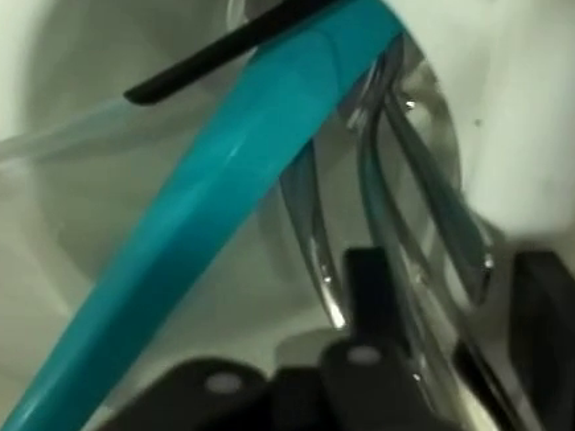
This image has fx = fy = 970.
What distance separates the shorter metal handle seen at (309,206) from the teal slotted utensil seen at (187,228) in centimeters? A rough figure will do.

3

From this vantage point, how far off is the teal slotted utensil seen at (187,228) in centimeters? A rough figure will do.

21

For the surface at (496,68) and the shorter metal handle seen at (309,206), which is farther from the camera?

shorter metal handle seen at (309,206)

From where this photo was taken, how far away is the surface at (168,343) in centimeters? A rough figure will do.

22

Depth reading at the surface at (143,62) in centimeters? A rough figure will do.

23

